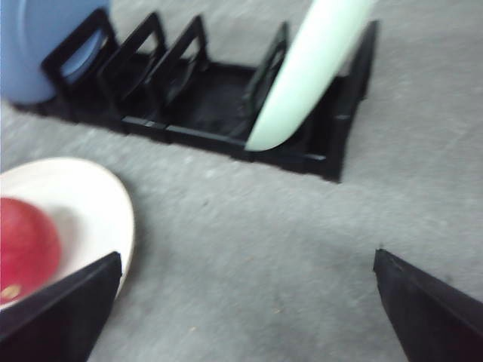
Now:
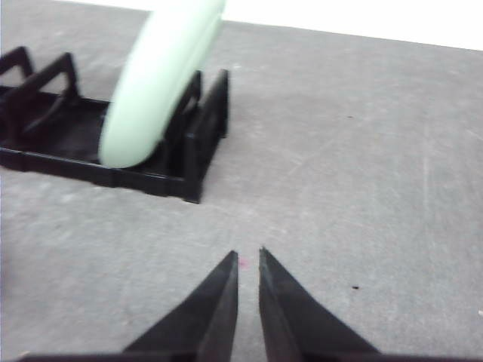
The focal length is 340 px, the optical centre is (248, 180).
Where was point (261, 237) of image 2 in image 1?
[415, 228]
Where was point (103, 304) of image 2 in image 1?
[254, 288]
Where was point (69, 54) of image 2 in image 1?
[199, 17]
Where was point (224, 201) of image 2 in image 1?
[368, 182]
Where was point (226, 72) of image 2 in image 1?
[373, 25]
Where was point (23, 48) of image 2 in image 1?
[155, 14]
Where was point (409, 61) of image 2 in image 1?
out of view
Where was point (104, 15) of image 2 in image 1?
out of view
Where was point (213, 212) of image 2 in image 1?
[357, 194]
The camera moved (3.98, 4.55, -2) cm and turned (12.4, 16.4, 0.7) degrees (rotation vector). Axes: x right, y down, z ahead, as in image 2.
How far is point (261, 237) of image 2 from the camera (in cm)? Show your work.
Match in image 1: (415, 228)
Lens distortion: small
Without the rotation = (415, 228) rotated by (-12.4, -16.4, -0.7) degrees = (313, 297)
Parallax in y = 297 - 237 = 60 px
Pixels from centre = 297 - 180 = 117 px
Depth = (focal length * move down - pixels from centre * move ahead) / parallax = (340 * 4.55 - 117 * (-2)) / 60 = (1547 - (-234)) / 60 = 1781 / 60 = 29.7 cm
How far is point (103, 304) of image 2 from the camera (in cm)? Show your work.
Match in image 1: (254, 288)
Lens distortion: small
Without the rotation = (254, 288) rotated by (-12.4, -16.4, -0.7) degrees = (151, 384)
Parallax in y = 384 - 304 = 80 px
Pixels from centre = 384 - 180 = 204 px
Depth = (focal length * move down - pixels from centre * move ahead) / parallax = (340 * 4.55 - 204 * (-2)) / 80 = (1547 - (-408)) / 80 = 1955 / 80 = 24.4 cm
